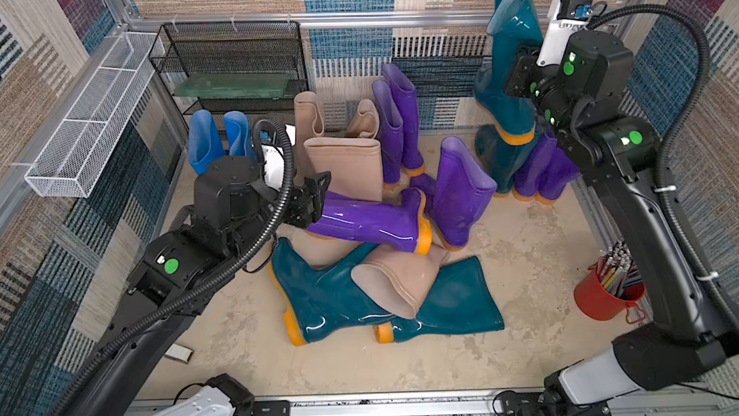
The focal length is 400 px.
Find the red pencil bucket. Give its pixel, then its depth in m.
(588, 291), 0.916 m
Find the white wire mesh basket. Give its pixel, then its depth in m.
(72, 159), 0.723 m
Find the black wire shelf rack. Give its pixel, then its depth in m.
(256, 69), 1.095 m
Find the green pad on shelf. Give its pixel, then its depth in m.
(203, 85), 1.000 m
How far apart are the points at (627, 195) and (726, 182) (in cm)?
47.5
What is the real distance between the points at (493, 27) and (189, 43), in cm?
77.1
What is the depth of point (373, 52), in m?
1.057
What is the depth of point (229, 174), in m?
0.430
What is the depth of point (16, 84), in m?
0.660
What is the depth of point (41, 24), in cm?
71.4
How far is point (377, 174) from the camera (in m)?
0.830
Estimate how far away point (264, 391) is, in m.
0.790
